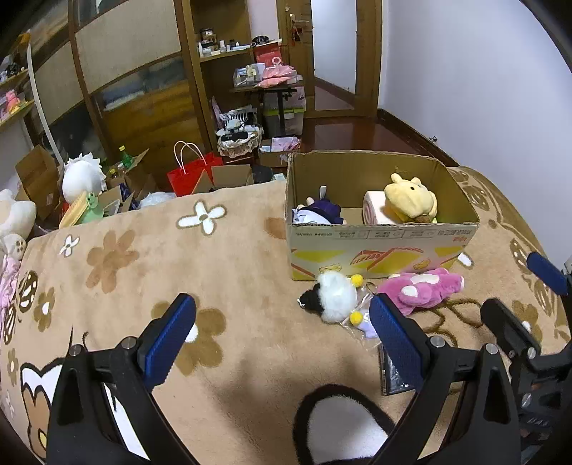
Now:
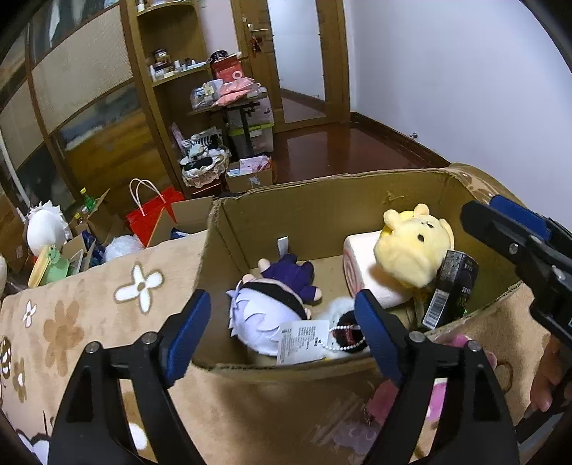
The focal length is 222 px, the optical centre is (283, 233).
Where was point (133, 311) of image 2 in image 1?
[195, 234]
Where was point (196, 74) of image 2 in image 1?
[240, 56]
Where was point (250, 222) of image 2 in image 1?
[307, 172]
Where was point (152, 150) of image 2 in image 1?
[191, 119]
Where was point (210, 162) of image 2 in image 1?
[245, 136]
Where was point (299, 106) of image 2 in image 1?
[329, 96]
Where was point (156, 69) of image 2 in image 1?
[203, 46]
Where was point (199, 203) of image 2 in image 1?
[238, 168]
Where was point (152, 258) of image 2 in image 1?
[214, 197]
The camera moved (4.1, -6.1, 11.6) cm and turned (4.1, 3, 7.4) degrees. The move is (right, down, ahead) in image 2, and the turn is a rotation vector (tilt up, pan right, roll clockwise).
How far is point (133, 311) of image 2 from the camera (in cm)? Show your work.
In image 1: (195, 234)
Lens distortion: too large to triangulate
Depth by eye ≈ 24.0 cm
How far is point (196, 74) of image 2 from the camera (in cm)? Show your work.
In image 1: (240, 56)
Lens distortion: too large to triangulate
Depth by eye ≈ 94.7 cm
